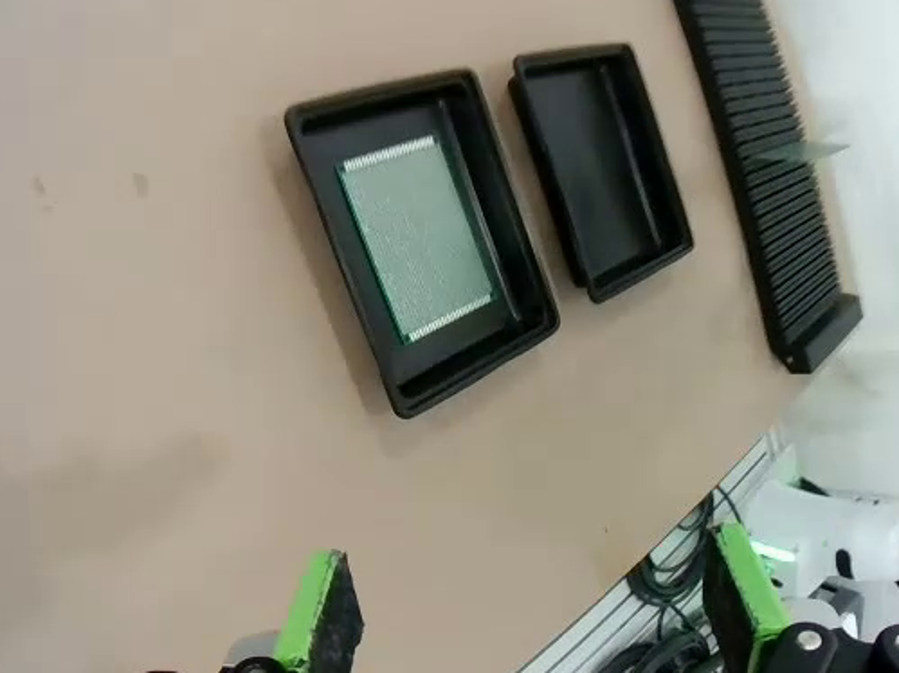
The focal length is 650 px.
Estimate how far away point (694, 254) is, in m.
0.598
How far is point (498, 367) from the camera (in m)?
0.445
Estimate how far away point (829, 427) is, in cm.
197.1
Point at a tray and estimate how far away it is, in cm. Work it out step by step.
Position in the image: (581, 98)
Edge pixels: (565, 51), (641, 279)
Apparent span = sqrt((641 - 565)**2 + (279 - 51)**2) = 240 px
Actual span ~ 18.7 cm
Distance = focal length * actual span / apparent span = 650 * 18.7 / 240 = 50.6 cm
